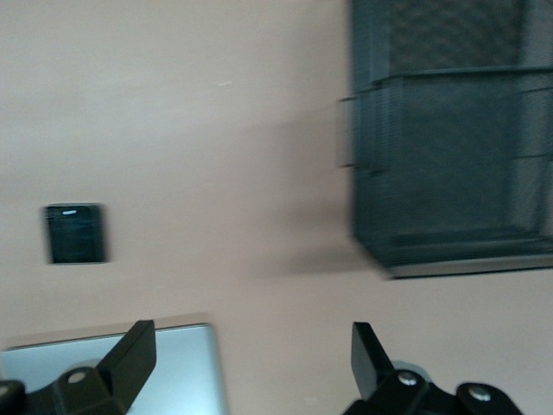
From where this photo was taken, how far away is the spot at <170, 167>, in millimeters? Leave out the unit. 452
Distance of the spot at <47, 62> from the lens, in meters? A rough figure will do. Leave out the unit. 0.42
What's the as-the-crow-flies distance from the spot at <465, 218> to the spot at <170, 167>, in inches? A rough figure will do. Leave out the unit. 17
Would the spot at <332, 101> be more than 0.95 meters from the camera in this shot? no
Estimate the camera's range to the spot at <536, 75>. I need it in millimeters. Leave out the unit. 333
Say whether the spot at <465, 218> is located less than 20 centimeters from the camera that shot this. no
